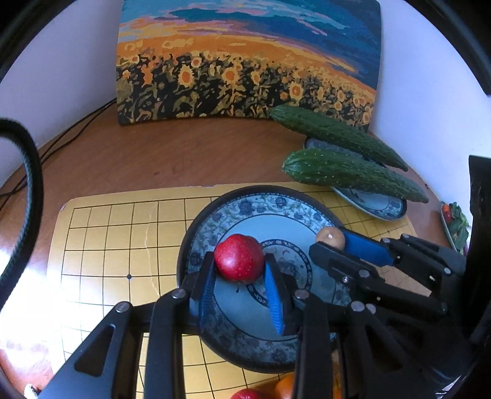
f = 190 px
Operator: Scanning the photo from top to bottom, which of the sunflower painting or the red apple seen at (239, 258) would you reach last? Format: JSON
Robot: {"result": "the red apple"}
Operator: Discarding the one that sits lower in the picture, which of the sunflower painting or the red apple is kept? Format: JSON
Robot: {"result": "the sunflower painting"}
